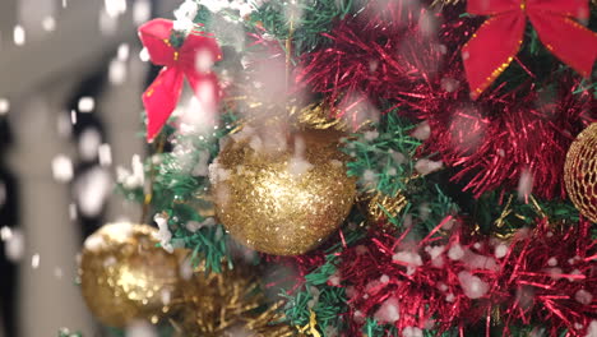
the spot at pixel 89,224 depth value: 21.3 inches
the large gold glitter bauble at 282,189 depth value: 13.0 inches
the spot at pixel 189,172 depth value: 14.4 inches
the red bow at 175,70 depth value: 15.3 inches
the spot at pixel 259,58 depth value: 14.1 inches
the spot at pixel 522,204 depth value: 13.5 inches
